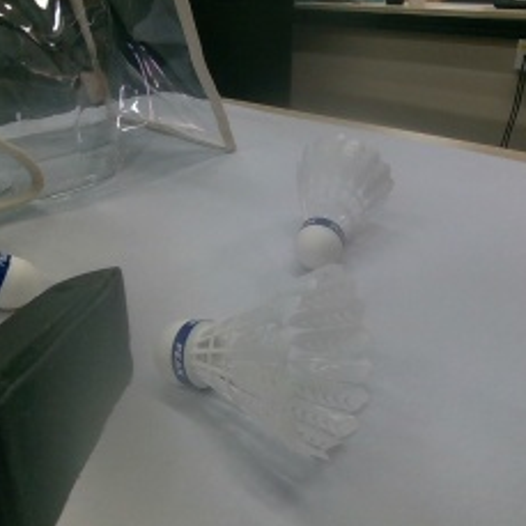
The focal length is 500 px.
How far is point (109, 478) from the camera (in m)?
0.161
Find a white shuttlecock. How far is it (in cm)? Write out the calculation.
Location: (345, 173)
Edges: (302, 202), (377, 202)
Apparent span = 377 - 302 = 75 px
Real span ≈ 4.5 cm
Distance = focal length * real span / apparent span = 500 * 4.5 / 75 = 30.0 cm
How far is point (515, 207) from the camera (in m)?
0.359
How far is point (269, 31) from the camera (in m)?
1.323
